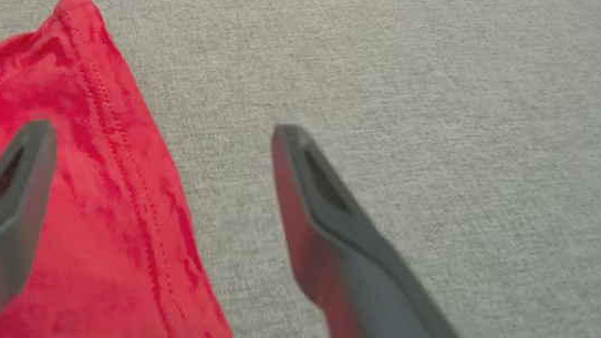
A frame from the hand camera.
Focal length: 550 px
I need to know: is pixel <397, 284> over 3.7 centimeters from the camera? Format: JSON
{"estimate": true}
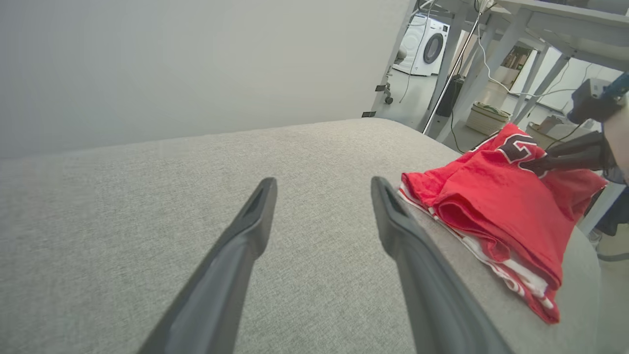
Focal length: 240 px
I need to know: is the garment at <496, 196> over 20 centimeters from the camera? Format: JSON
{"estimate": true}
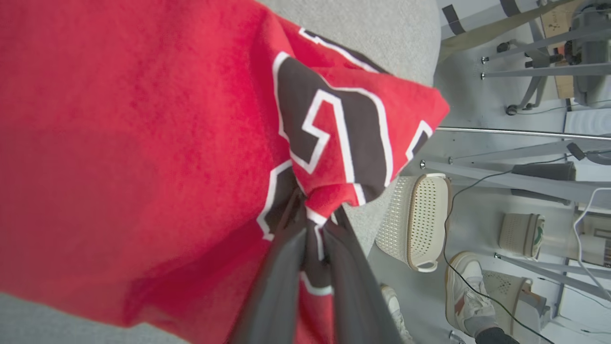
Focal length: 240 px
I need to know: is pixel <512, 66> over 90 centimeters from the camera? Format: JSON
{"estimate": true}
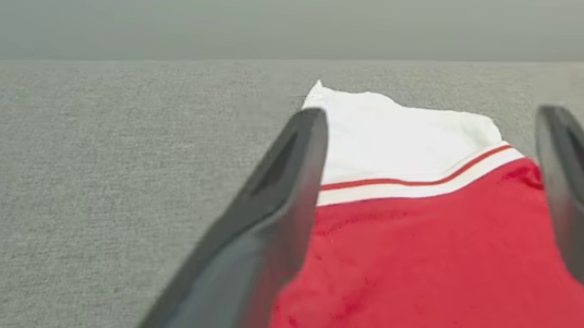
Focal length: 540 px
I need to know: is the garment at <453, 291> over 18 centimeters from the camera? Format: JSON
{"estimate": true}
